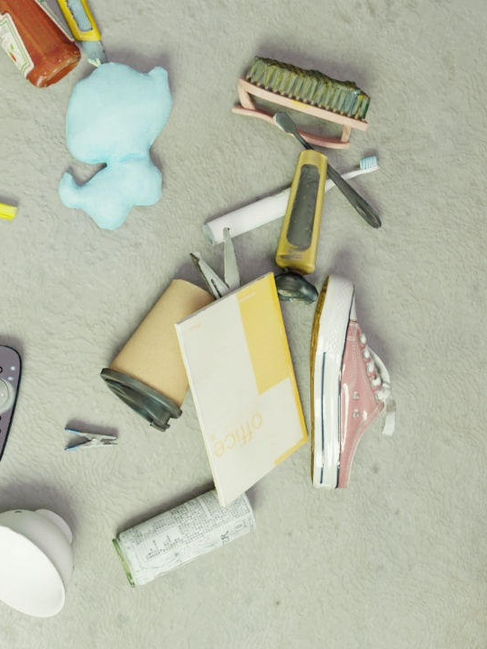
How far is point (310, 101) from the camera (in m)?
0.868
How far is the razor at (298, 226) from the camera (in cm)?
88.6
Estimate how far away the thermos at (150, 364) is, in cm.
85.2
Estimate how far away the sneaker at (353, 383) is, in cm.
90.5
